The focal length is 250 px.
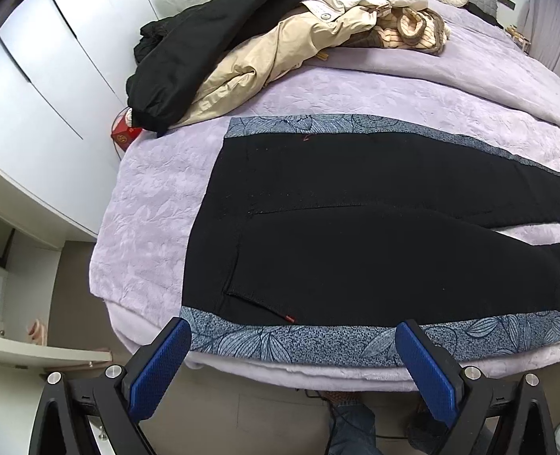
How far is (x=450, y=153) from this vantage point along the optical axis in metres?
0.300

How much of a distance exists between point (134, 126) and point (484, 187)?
0.599m

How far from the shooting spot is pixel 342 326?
0.724 feet

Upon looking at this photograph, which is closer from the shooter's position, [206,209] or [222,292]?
[222,292]

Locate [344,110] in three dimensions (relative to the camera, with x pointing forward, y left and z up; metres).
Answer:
(0.366, -0.105, 0.197)

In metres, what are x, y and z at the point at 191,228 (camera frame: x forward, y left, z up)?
(0.310, 0.117, 0.000)

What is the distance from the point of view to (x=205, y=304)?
0.846 feet

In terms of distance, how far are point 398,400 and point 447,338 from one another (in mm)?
638

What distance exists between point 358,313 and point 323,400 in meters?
0.642

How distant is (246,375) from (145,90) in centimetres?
47.1

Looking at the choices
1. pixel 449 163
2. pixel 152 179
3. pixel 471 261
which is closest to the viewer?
pixel 471 261

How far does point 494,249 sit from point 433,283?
9.5 centimetres

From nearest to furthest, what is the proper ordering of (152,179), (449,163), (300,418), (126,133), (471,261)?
(471,261), (449,163), (152,179), (300,418), (126,133)

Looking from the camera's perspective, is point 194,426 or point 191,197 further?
point 194,426

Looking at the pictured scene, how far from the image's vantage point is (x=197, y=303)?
260 millimetres

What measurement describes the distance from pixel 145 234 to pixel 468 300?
1.402 feet

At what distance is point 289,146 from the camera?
0.340 metres

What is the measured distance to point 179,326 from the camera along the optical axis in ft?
0.317

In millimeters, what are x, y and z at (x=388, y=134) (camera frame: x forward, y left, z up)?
(321, -159, 142)

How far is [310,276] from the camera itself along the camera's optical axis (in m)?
0.253

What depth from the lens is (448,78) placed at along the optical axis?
370 mm

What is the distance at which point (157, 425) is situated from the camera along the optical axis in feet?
2.175

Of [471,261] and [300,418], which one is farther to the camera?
[300,418]
